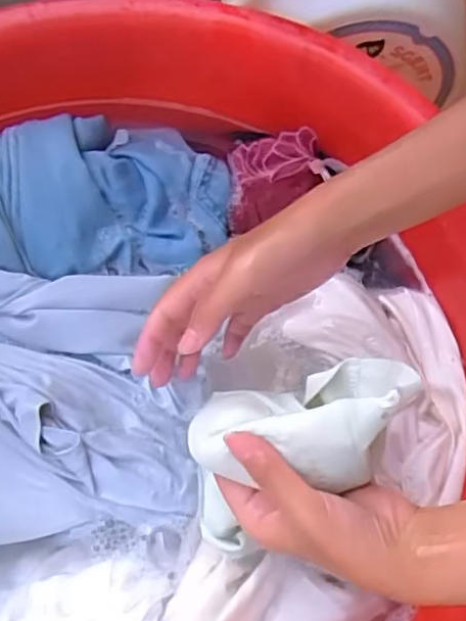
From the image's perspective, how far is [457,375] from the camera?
0.45 meters

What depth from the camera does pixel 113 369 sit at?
0.46m

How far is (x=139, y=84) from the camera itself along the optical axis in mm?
526

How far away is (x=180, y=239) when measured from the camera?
1.614 feet

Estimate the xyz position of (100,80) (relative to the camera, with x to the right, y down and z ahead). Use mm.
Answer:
(-104, -183, 523)

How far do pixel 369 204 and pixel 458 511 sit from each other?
16.8 centimetres

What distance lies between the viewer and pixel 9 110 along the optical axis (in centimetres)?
53.0

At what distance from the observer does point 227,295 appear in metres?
0.35

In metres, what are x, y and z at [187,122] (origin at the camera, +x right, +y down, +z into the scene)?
(-0.037, -0.158, 0.547)

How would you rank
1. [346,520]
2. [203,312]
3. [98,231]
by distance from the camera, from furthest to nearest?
[98,231] → [203,312] → [346,520]

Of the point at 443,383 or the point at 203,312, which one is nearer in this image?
the point at 203,312

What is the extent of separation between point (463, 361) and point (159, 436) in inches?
8.80

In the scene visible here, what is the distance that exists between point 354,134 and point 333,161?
0.03 meters

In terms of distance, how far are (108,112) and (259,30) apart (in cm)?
14.8

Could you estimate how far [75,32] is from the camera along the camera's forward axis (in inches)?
19.37

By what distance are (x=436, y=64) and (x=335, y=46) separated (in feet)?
0.35

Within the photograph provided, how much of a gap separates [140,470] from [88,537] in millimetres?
55

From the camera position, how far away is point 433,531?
0.31 metres

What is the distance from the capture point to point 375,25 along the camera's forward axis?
0.48 meters

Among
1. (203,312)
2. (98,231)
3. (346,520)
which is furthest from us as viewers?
(98,231)

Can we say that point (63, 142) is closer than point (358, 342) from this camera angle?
No

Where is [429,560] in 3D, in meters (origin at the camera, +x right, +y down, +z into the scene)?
(0.097, 0.123, 0.305)
